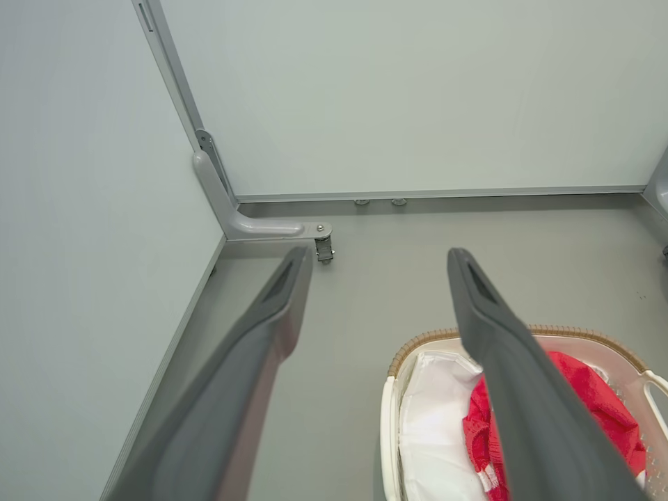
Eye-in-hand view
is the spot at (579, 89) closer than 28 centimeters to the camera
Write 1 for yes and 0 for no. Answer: 0
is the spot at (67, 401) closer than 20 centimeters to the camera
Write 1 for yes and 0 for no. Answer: 0
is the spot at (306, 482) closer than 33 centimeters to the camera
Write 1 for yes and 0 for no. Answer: 0
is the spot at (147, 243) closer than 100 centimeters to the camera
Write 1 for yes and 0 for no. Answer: 1
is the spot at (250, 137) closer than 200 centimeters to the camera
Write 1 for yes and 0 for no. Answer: 1
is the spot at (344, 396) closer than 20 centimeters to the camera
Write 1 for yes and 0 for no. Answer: 0
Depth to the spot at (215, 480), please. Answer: 5.5 centimeters
